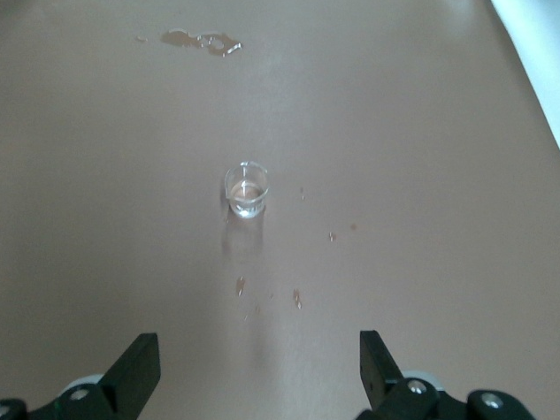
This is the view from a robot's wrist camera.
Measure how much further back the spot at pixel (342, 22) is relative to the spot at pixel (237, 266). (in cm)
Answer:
17.0
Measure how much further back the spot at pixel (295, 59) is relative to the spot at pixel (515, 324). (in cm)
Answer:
13.1
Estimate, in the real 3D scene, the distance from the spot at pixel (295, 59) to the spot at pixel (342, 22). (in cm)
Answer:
12.2
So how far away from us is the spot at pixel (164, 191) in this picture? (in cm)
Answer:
43.1
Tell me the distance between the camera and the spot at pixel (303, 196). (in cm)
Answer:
44.4
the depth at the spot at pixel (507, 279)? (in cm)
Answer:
42.2
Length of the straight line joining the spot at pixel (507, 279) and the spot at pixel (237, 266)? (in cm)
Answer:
33.6
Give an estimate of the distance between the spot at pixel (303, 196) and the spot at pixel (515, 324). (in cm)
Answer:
29.7
